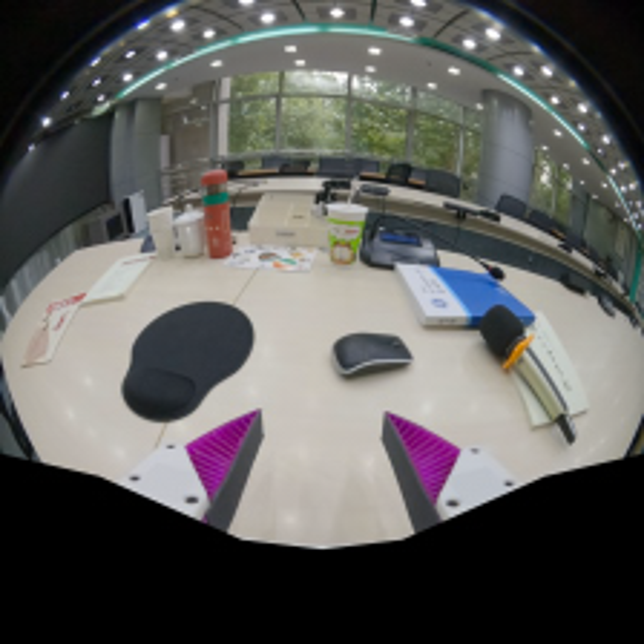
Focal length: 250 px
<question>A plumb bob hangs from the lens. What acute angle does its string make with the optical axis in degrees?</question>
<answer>52</answer>
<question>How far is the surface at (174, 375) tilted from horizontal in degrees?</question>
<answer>12</answer>
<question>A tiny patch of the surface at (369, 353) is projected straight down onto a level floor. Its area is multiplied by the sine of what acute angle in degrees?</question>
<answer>85</answer>
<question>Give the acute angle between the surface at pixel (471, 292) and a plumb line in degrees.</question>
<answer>88</answer>
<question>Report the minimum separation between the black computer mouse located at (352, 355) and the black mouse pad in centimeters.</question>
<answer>11.1</answer>
